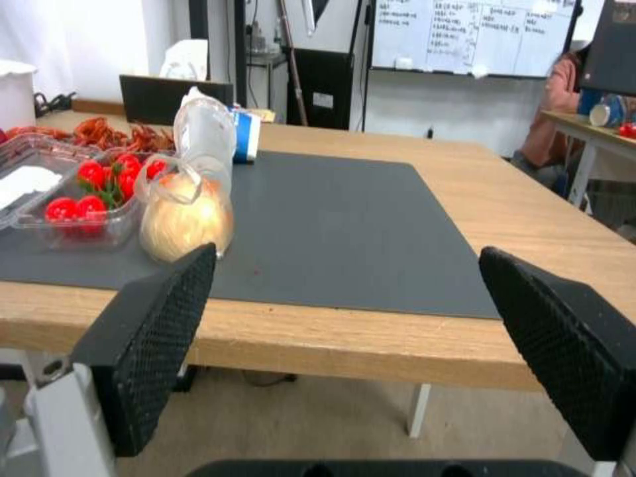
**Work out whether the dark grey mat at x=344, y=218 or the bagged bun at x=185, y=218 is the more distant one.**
The dark grey mat

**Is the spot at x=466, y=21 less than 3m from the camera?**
Yep

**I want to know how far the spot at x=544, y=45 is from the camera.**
236.9cm

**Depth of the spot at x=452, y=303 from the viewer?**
26.1cm

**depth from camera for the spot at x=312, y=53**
245.9cm

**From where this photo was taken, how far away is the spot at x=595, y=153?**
106.5cm

